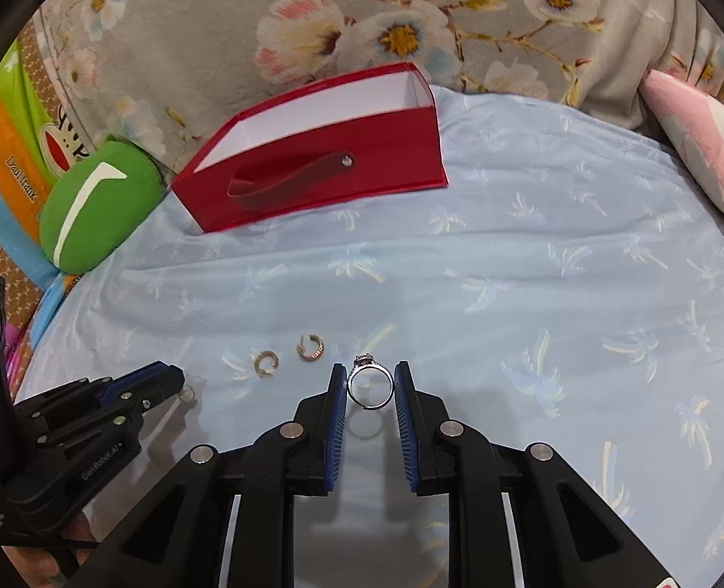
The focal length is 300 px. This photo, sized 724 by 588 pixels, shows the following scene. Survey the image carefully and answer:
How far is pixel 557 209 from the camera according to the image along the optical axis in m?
0.242

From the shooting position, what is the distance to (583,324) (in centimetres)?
15.4

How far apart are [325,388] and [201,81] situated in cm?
61.1

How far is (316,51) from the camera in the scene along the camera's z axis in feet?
1.277

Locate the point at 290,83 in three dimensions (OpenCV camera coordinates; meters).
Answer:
(-0.137, -0.398, 0.446)

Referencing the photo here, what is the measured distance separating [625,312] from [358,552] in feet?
0.737

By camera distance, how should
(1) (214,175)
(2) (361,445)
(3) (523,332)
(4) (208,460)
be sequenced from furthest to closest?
1. (1) (214,175)
2. (3) (523,332)
3. (2) (361,445)
4. (4) (208,460)

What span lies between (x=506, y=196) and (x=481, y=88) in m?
0.336

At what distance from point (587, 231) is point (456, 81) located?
405mm

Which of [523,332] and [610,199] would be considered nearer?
[523,332]

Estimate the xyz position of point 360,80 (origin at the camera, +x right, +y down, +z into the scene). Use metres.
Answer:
(-0.005, -0.351, 0.398)

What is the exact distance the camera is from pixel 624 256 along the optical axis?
181 millimetres

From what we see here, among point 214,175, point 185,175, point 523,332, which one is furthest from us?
point 185,175

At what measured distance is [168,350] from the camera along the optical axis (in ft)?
0.733

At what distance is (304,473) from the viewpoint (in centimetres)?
6.5

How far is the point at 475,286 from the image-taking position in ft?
0.644

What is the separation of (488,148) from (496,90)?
0.216m

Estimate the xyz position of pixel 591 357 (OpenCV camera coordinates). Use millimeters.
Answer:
(139, 38, 138)

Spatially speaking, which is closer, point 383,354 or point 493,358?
point 493,358

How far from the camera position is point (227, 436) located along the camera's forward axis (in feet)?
0.520

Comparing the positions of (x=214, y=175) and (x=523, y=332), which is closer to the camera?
(x=523, y=332)

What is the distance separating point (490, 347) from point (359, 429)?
3.52 inches

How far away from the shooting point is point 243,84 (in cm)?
43.7
